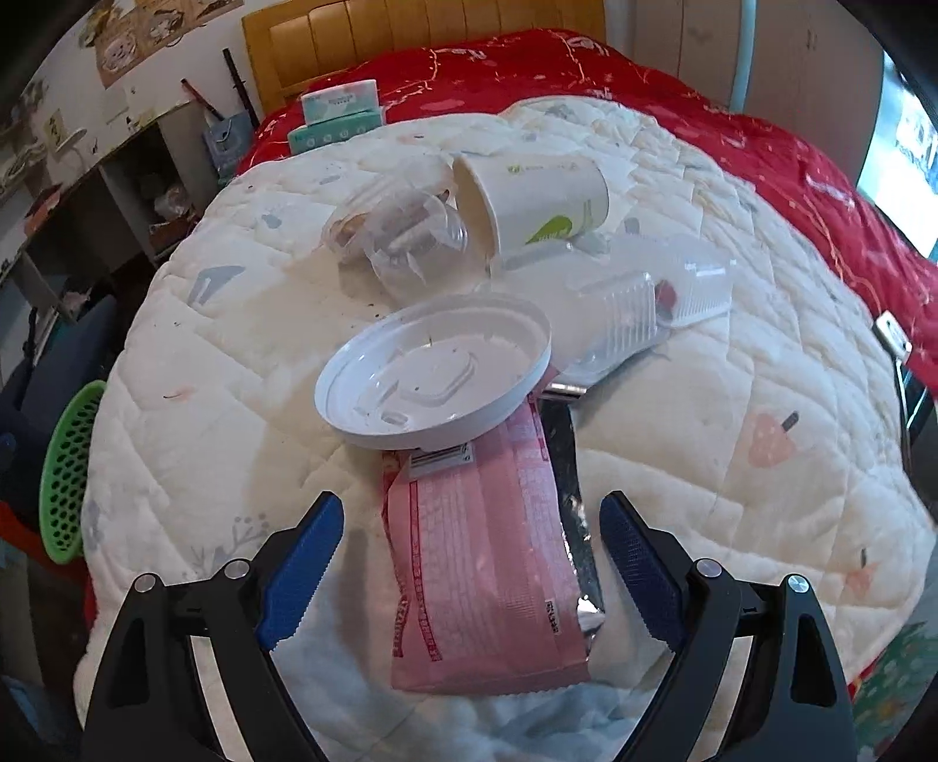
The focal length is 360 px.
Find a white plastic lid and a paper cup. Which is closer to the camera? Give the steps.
White plastic lid: pixel (444, 368), depth: about 13.3 cm
Paper cup: pixel (513, 202), depth: about 17.1 cm
Comparison: 13.3 < 17.1
Answer: white plastic lid
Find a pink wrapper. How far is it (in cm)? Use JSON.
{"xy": [486, 580], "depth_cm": 8.6}
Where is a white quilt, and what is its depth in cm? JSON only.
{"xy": [213, 448], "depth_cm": 13.8}
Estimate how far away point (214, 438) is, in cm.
14.1
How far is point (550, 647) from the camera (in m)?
0.075
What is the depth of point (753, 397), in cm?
12.2
